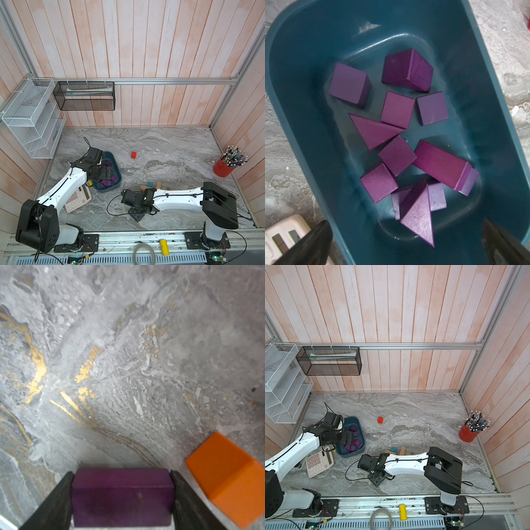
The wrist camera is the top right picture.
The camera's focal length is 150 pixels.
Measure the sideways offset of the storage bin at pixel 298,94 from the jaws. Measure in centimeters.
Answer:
Left: 9.4 centimeters.
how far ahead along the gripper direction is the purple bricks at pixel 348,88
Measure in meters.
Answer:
0.087 meters.
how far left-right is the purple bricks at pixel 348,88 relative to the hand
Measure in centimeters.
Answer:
Left: 5.5 centimeters.
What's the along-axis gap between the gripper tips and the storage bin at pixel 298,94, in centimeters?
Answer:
7.4 centimeters.
